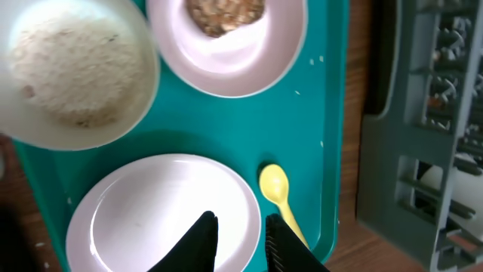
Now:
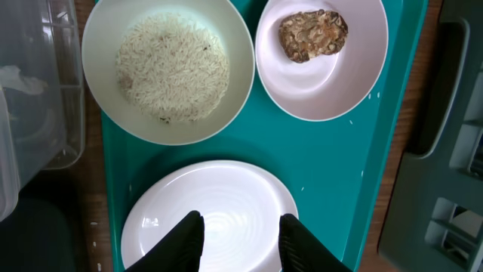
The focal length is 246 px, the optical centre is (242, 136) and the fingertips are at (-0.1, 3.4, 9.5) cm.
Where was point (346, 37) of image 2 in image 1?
[265, 0]
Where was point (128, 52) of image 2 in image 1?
[22, 58]
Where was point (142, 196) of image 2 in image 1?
[78, 207]
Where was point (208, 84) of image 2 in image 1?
[122, 77]
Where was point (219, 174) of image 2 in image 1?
[161, 170]
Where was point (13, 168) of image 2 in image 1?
out of view
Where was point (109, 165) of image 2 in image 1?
[34, 181]
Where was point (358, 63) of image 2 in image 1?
[283, 27]
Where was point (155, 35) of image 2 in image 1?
[48, 34]
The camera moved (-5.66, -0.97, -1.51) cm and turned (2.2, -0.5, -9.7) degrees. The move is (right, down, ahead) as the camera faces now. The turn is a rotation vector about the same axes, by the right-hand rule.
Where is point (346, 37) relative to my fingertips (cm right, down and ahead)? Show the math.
In image 1: (265, 0)
Lens distortion: small
Without the rotation = (265, 0) rotated by (-2.2, 0.5, 9.7) degrees = (288, 18)
Disparity in x = 288 - 346 = -58 px
Pixels from centre = 288 - 242 = 46 px
Depth = (focal length × move right - pixels from centre × move ahead) / disparity = (246 × (-5.66) - 46 × (-1.51)) / (-58) = (-1392.36 - (-69.46)) / (-58) = -1322.9 / (-58) = 22.8 cm
Right of the camera = (x - centre x) × depth / focal length = (346 - 242) × 22.8 / 246 = 9.6 cm
Down from the camera = (y - centre y) × depth / focal length = (37 - 136) × 22.8 / 246 = -9.2 cm
Offset = (right, down, depth) - fingertips = (9.6, -9.2, 22.8) - (-0.1, 3.4, 9.5) = (9.7, -12.6, 13.3) cm
Between the fingers? no
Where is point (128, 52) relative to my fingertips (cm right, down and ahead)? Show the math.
In image 1: (22, 58)
Lens distortion: small
Without the rotation = (22, 58) rotated by (-2.2, 0.5, 9.7) degrees = (44, 34)
Disparity in x = 44 - 128 = -84 px
Pixels from centre = 44 - 242 = -198 px
Depth = (focal length × move right - pixels from centre × move ahead) / disparity = (246 × (-5.66) - (-198) × (-1.51)) / (-84) = (-1392.36 - 298.98) / (-84) = -1691.34 / (-84) = 20.1 cm
Right of the camera = (x - centre x) × depth / focal length = (128 - 242) × 20.1 / 246 = -9.3 cm
Down from the camera = (y - centre y) × depth / focal length = (52 - 136) × 20.1 / 246 = -6.9 cm
Offset = (right, down, depth) - fingertips = (-9.3, -6.9, 20.1) - (-0.1, 3.4, 9.5) = (-9.2, -10.3, 10.6) cm
Between the fingers? no
